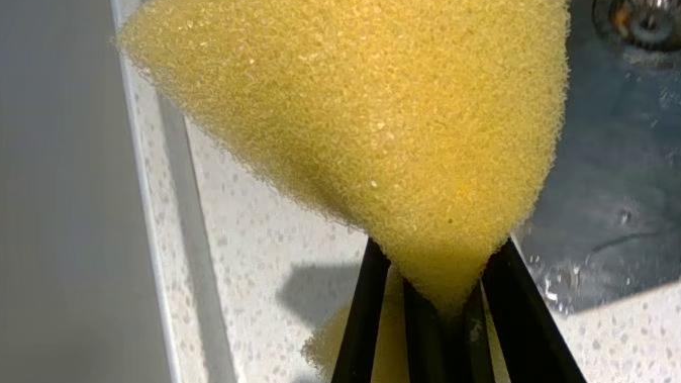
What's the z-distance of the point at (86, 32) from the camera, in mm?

456 mm

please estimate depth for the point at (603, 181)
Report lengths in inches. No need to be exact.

23 in

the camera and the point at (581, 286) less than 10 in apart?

No

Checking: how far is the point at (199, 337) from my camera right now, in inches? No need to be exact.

12 in

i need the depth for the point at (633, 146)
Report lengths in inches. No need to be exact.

23 in

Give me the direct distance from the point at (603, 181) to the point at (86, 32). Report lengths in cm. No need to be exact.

43 cm

